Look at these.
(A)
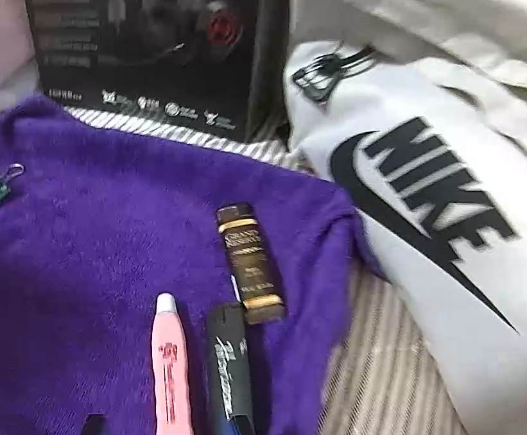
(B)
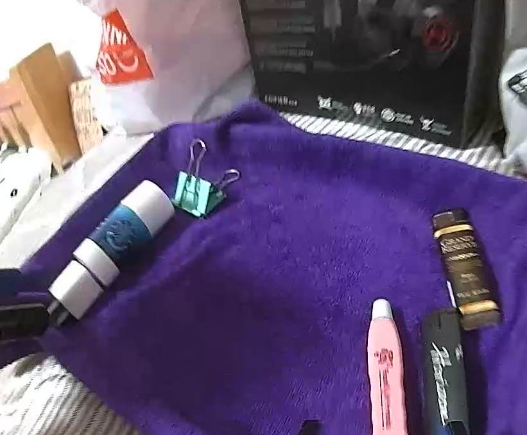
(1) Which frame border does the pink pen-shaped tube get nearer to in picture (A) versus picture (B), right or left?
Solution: left
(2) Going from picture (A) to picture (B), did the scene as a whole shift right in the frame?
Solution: yes
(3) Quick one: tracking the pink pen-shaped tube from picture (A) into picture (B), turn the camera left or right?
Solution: right
